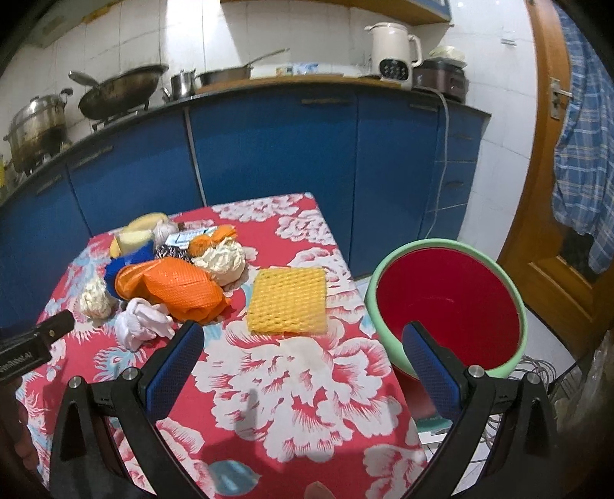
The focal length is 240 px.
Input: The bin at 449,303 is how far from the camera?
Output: Looks like 37.8 centimetres.
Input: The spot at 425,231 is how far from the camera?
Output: Looks like 101.4 centimetres.
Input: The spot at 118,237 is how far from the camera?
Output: Looks like 22.9 centimetres.
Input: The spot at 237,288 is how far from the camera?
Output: Looks like 27.2 centimetres.
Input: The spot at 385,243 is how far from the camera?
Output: Looks like 95.4 centimetres.
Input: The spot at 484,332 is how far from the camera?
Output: Looks like 30.5 centimetres.
